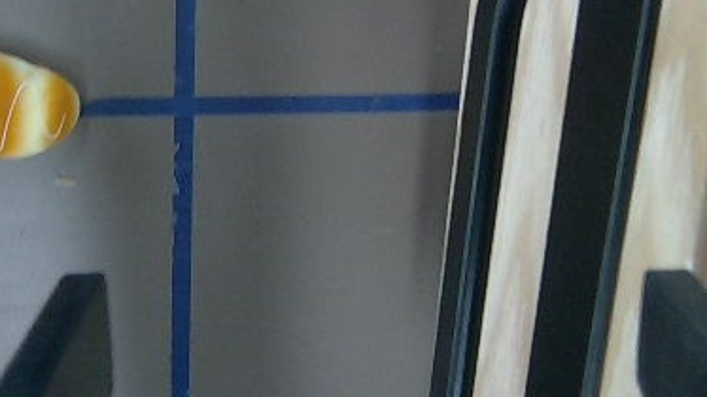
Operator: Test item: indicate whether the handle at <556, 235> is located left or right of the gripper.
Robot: right
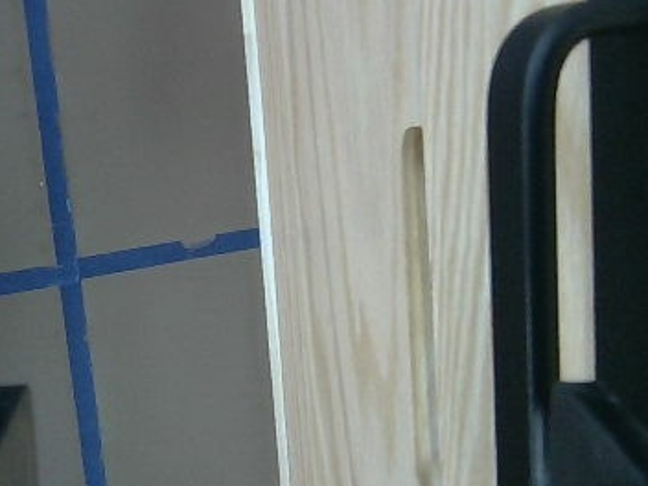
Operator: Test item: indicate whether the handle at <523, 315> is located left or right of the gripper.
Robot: right
